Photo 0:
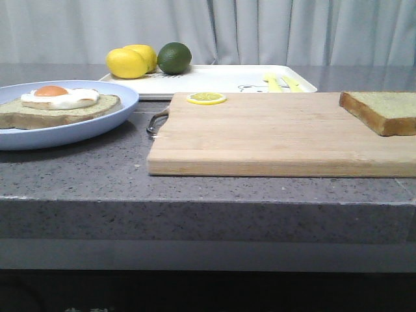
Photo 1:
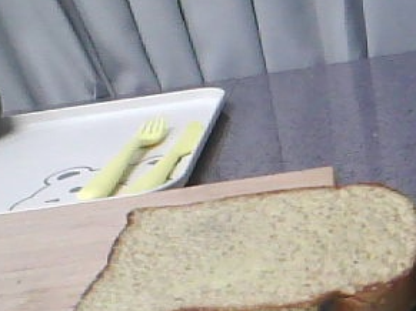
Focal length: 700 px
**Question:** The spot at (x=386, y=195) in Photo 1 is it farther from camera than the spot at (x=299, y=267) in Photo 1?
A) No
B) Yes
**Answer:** B

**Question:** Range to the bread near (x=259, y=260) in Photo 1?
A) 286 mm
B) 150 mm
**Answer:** A

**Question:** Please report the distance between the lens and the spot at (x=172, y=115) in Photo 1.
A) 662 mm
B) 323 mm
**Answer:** A

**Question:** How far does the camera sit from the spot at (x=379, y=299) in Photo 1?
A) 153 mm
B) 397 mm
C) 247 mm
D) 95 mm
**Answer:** C

